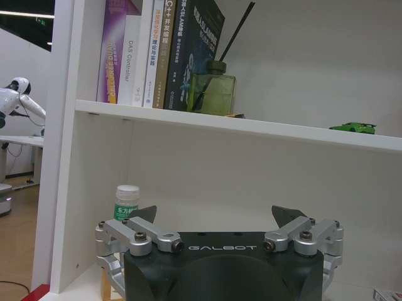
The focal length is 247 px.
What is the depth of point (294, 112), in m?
0.59
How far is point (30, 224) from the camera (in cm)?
235.1
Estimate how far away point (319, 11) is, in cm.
56.9
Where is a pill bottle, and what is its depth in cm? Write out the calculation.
Location: (126, 202)
Endpoints: (115, 202), (137, 203)
Size in pixels = √((137 - 115)² + (203 - 202)²) = 22 px
Physical size ≈ 3.8 cm
Distance = focal length · physical size / size in pixels = 247 · 3.8 / 22 = 42.7 cm
